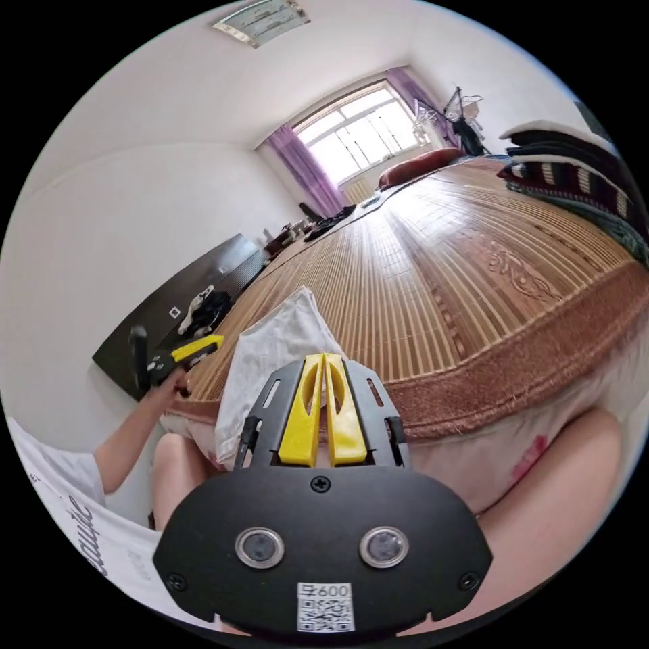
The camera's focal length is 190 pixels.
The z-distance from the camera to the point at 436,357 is 0.7 feet.
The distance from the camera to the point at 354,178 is 12.3 feet.
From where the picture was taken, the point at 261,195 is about 10.8 feet away.
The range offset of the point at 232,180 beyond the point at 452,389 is 8.4 feet.
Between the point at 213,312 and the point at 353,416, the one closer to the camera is the point at 353,416.
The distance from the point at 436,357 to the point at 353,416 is 0.6 feet.
